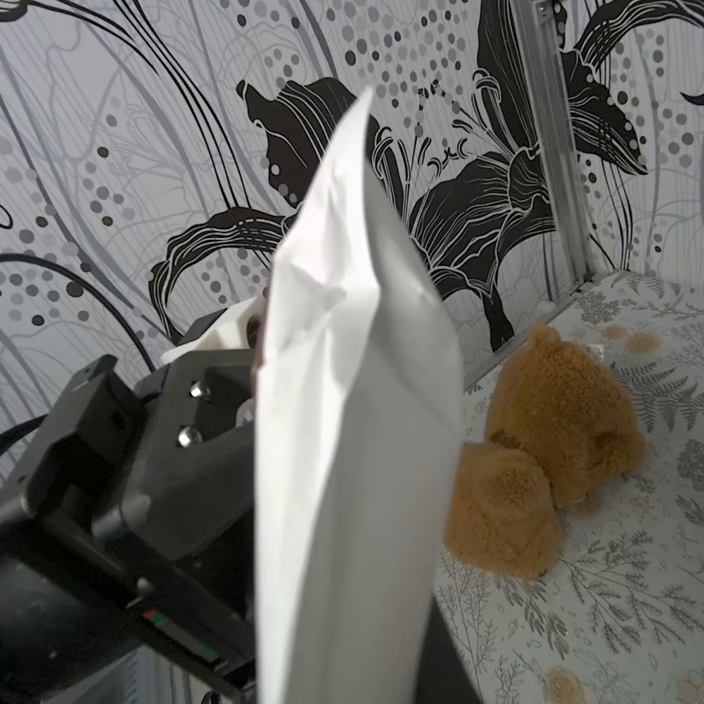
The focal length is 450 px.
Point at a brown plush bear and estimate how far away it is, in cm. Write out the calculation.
Location: (563, 432)
Edges: (499, 570), (595, 362)
Size in the image = √((595 - 499)² + (570 - 362)²) = 229 px
True size ≈ 20.7 cm
Depth = focal length × true size / size in the image = 450 × 20.7 / 229 = 40.7 cm
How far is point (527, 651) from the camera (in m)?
0.397
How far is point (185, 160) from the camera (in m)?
0.490
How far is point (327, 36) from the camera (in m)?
0.520
